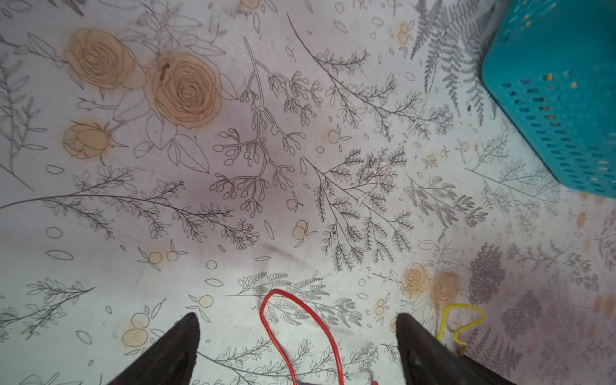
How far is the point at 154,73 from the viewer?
11.9 cm

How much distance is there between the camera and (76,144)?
11.1 centimetres

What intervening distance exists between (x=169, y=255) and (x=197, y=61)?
10.8 centimetres

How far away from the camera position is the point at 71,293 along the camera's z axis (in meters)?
0.116

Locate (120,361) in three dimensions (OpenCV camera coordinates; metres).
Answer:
(-0.105, 0.088, 0.127)

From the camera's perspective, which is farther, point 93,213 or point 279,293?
point 279,293

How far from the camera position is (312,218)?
15.7 centimetres

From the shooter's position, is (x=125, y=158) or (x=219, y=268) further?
(x=219, y=268)

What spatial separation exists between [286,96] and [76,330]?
176mm

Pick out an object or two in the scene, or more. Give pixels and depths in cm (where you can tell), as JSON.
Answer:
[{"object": "red cable", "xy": [278, 347]}, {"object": "blue basket", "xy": [550, 99], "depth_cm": 16.7}]

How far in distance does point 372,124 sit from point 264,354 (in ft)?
0.583

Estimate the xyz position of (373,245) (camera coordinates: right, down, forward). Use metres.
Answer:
(0.061, 0.034, 0.176)

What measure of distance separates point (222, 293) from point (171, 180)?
7.4cm

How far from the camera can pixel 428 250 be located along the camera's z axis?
7.72 inches

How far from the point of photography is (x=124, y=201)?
0.393ft

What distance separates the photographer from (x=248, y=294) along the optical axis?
5.80 inches

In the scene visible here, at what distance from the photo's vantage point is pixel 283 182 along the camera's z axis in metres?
0.148

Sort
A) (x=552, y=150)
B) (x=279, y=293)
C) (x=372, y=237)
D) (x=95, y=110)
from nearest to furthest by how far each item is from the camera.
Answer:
(x=95, y=110) → (x=279, y=293) → (x=372, y=237) → (x=552, y=150)
